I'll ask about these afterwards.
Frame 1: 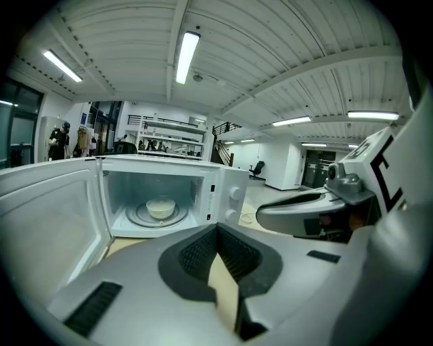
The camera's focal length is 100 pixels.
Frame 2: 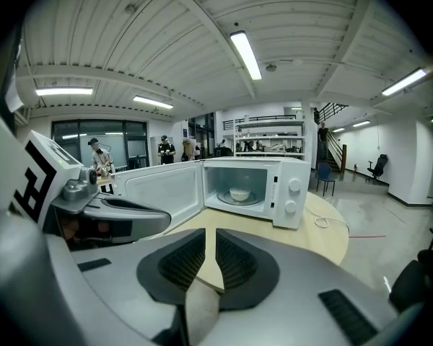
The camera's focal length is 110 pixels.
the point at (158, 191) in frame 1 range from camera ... 48 centimeters
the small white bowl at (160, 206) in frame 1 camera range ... 31 centimeters
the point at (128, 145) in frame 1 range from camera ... 94 centimeters
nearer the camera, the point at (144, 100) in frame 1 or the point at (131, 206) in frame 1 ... The point at (131, 206) in frame 1
